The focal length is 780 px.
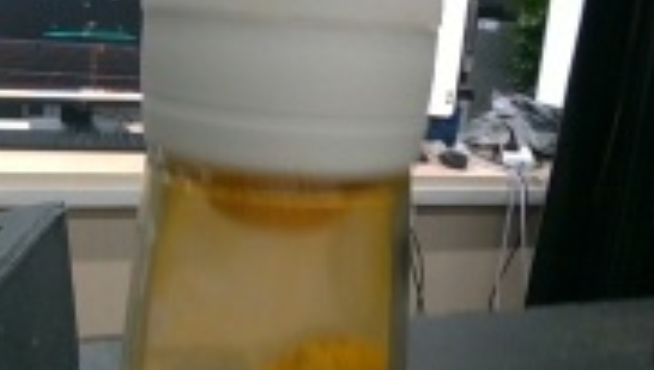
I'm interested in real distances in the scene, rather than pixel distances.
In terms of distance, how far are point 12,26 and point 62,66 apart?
0.413ft

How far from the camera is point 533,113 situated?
178.9 cm

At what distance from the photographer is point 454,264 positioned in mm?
1568

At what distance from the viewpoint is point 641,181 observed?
3.825 ft

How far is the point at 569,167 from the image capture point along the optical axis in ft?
3.97

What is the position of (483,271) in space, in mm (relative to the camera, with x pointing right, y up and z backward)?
(316, -175, -1596)

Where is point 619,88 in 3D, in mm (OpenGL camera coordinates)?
(438, 145, -1182)

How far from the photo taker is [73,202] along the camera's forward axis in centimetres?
126.0

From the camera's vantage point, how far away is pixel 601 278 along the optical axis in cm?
121.3

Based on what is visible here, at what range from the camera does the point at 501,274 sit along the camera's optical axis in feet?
5.26

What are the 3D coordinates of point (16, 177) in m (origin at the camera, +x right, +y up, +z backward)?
(-0.522, 0.012, -1.292)

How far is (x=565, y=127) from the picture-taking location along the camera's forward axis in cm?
120.9

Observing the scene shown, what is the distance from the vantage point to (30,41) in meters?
1.59
